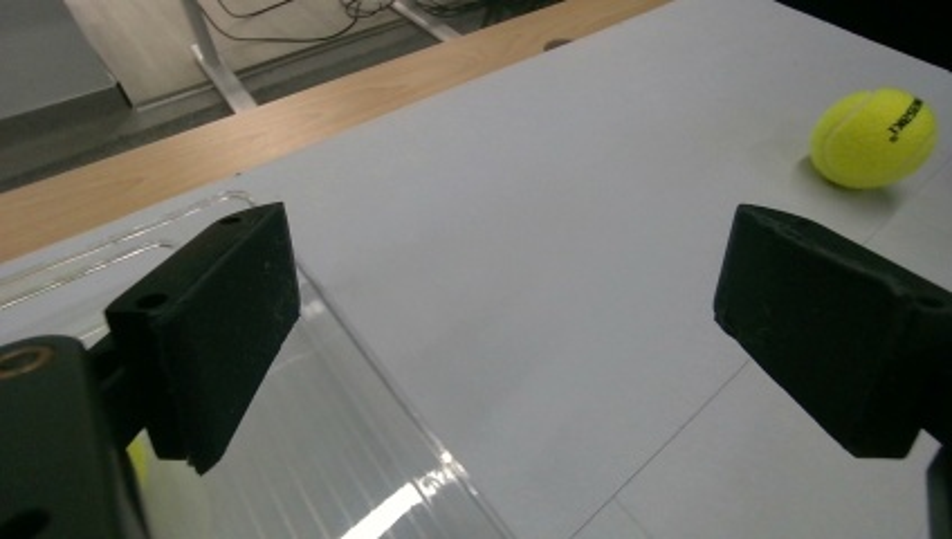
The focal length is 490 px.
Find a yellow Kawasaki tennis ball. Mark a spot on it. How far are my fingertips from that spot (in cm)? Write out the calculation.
Where the fingertips would meet: at (497, 248), depth ~ 10.8 cm
Yellow Kawasaki tennis ball: at (874, 138), depth ~ 31.0 cm
Ahead = object depth - fingertip depth = 31.0 - 10.8 = 20.2 cm
Right of the fingertips ~ 25.1 cm
Down from the fingertips ~ -8.0 cm
Straight-line distance = sqrt(ahead**2 + right**2 + down**2) = sqrt(20.2**2 + 25.1**2 + (-8.0)**2) = 33.2 cm
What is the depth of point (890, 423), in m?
0.063
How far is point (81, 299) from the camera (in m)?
0.257
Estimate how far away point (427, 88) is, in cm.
44.6
